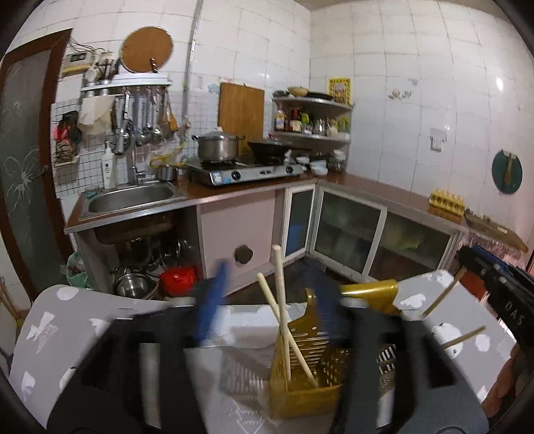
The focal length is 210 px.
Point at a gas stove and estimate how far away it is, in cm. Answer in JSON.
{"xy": [246, 171], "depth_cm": 111.6}
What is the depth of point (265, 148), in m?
1.329
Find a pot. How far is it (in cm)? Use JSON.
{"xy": [217, 146], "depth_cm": 108.0}
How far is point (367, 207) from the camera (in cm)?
122.4
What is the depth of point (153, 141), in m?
1.085
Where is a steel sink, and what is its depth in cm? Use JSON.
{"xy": [134, 197], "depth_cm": 86.9}
